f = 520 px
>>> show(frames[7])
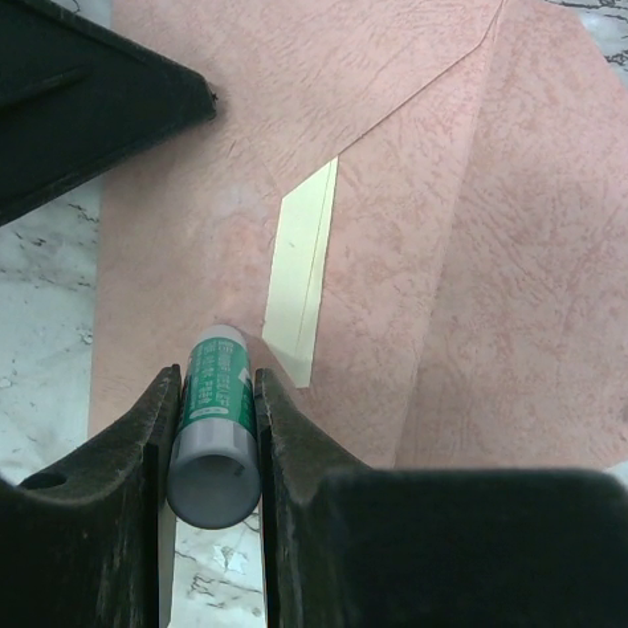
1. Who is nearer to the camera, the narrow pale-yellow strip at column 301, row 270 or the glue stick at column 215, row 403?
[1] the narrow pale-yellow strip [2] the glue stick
[2] the glue stick
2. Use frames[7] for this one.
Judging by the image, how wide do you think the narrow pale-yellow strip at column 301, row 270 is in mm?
16 mm.
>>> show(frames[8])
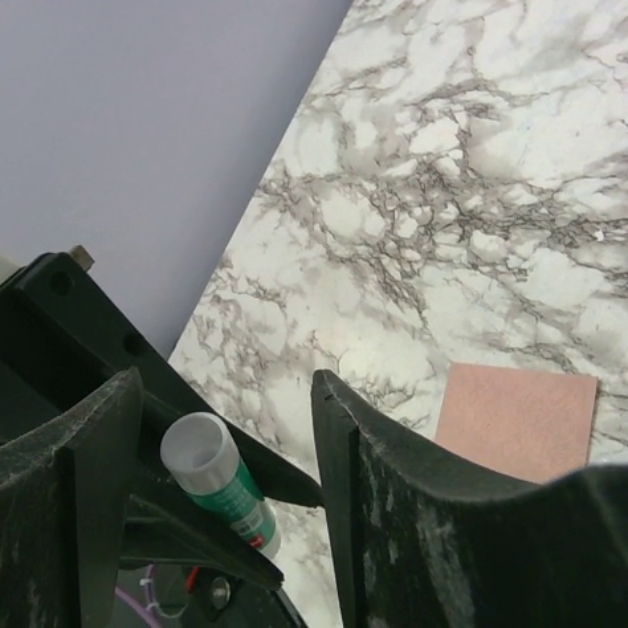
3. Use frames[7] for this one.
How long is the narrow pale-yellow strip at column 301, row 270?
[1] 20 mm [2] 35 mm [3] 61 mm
[3] 61 mm
